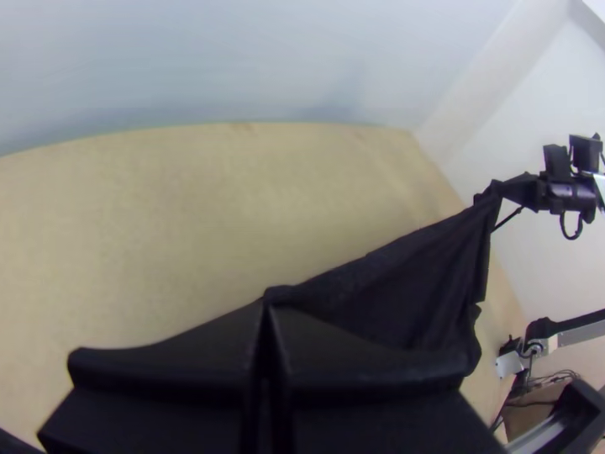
The 3D distance between the spot at pixel (362, 80) and the spot at pixel (207, 207) comes to 0.53 metres.
Measured from the camera, the spot at pixel (86, 129) is 0.35 metres away.
Relative to the camera, the spot at pixel (55, 345) sits at a depth of 0.19 metres.
The depth at the spot at pixel (207, 207) is 0.37 metres.
The nearer to the camera, of the spot at pixel (78, 195) and the spot at pixel (249, 194), is the spot at pixel (78, 195).
